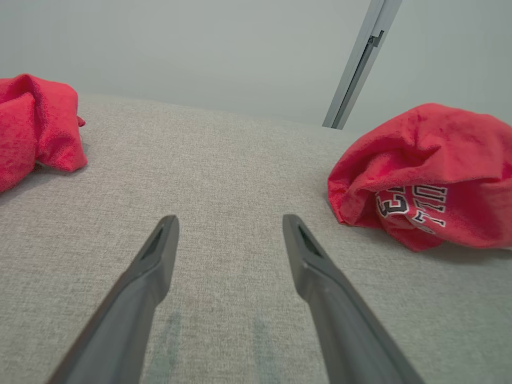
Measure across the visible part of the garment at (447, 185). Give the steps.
True span ≈ 9.5 cm
Edge pixels: (445, 106), (449, 241)
Apparent span = √((449 - 445)² + (241 - 106)²) = 135 px
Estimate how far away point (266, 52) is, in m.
0.565
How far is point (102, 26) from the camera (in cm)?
51.6
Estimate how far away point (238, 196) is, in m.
0.221
